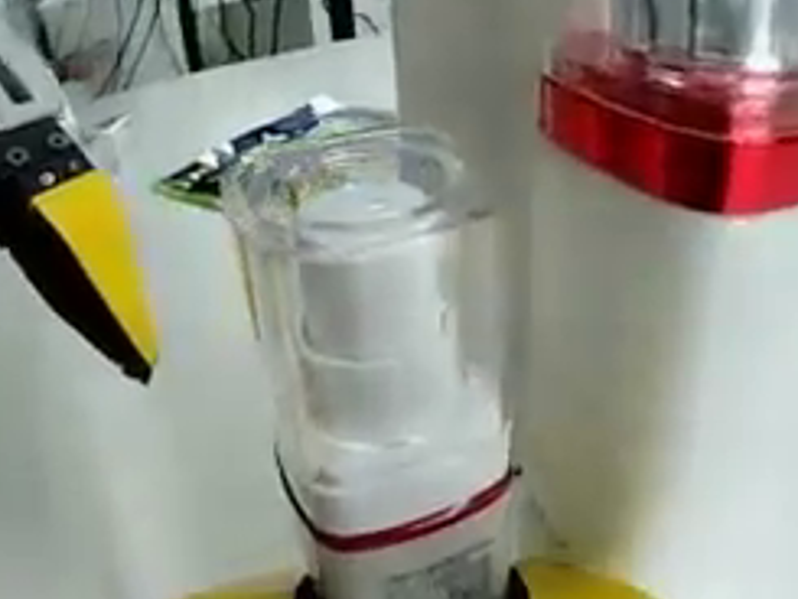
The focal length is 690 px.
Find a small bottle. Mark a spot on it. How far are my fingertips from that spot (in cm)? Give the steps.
Where the fingertips would meet: at (472, 555), depth ≈ 12.8 cm
Small bottle: at (363, 226), depth ≈ 6.4 cm
Forward = object depth − fingertip depth = 6.4 − 12.8 = -6.4 cm
Right of the fingertips ≈ -1.6 cm
Down from the fingertips ≈ -6.0 cm
Straight-line distance = √(forward² + right² + down²) = √((-6.4)² + (-1.6)² + (-6.0)²) = 8.9 cm
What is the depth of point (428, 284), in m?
0.07
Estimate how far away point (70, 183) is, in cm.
14.4
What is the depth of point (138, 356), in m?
0.14
